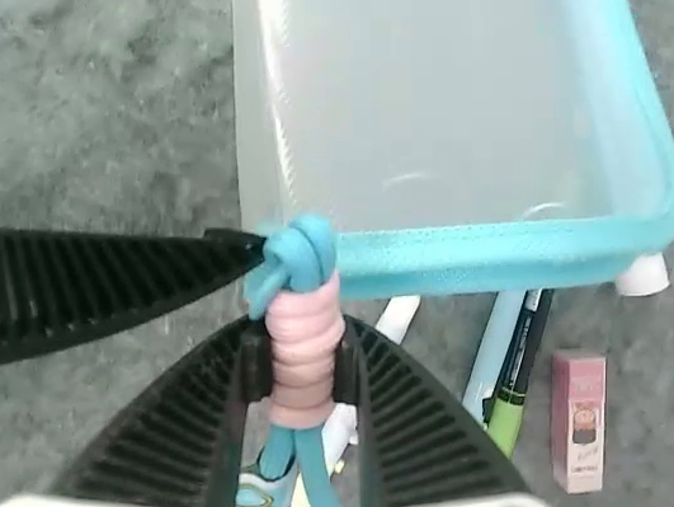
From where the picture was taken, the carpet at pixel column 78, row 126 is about 22.2 cm away.
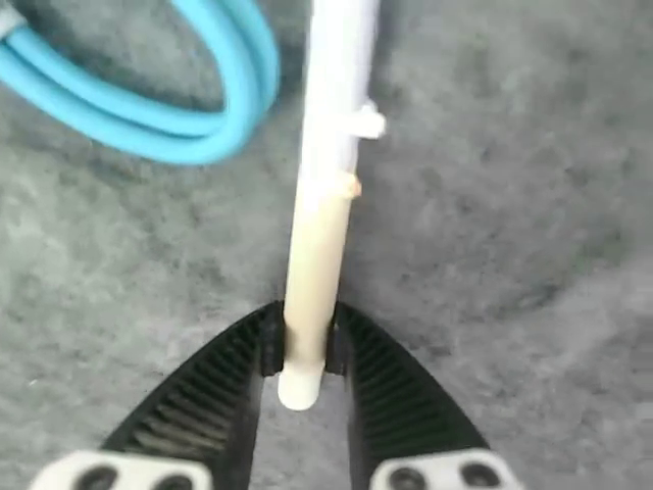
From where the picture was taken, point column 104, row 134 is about 9.3 cm away.
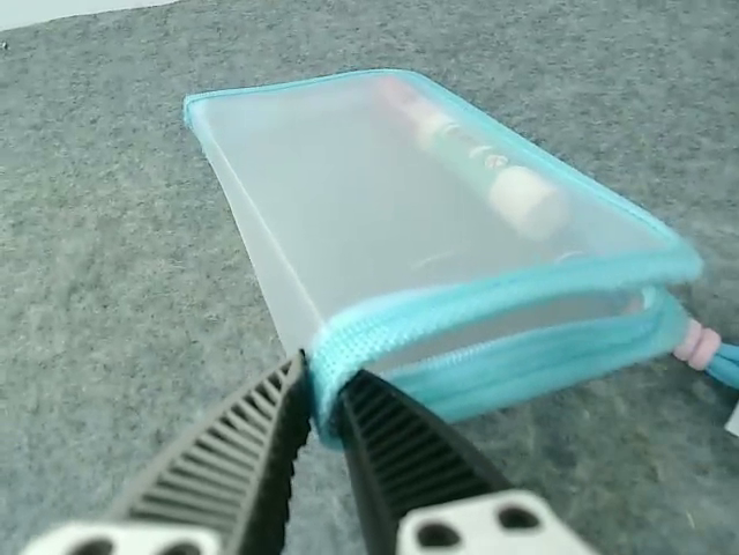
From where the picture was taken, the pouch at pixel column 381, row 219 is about 20.4 cm away.
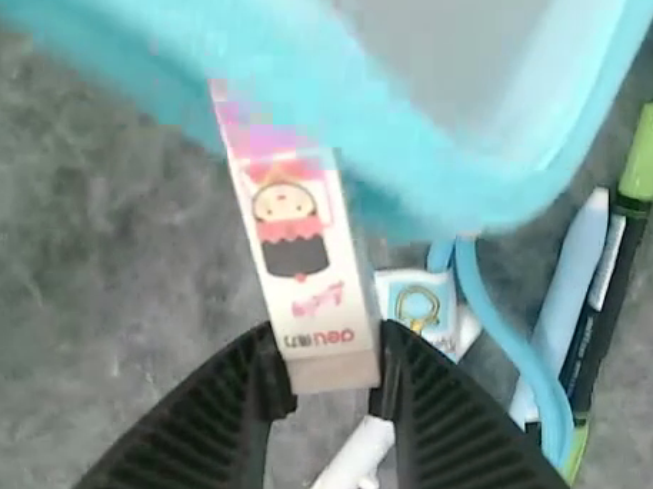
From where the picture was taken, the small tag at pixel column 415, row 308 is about 18.7 cm away.
